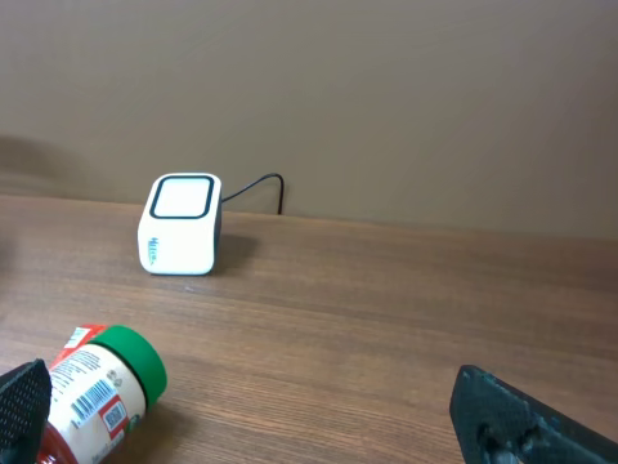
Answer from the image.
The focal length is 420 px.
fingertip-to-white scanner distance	39.2cm.
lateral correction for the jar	Left: 9.1cm.
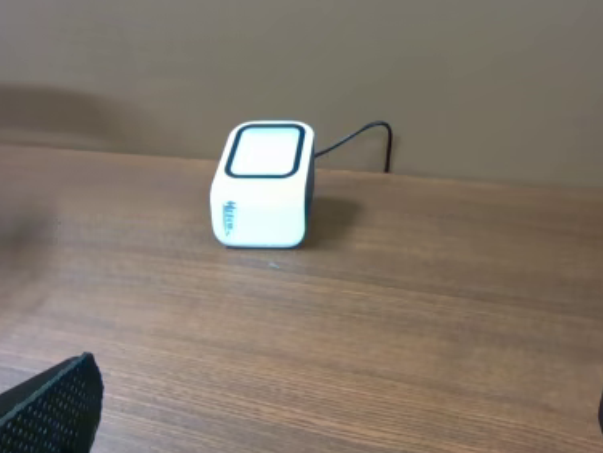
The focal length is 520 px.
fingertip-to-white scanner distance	39.2cm.
